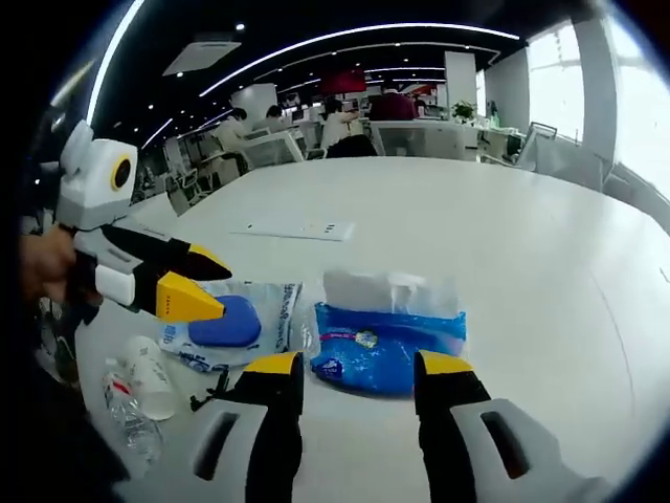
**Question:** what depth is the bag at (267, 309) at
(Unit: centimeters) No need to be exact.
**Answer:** 26 cm

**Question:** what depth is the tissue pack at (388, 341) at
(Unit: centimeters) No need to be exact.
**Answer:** 18 cm

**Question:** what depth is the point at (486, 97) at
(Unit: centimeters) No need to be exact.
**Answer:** 342 cm

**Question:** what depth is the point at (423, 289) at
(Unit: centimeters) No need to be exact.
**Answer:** 18 cm

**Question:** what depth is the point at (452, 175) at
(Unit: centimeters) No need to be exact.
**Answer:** 61 cm

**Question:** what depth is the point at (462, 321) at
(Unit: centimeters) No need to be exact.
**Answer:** 17 cm

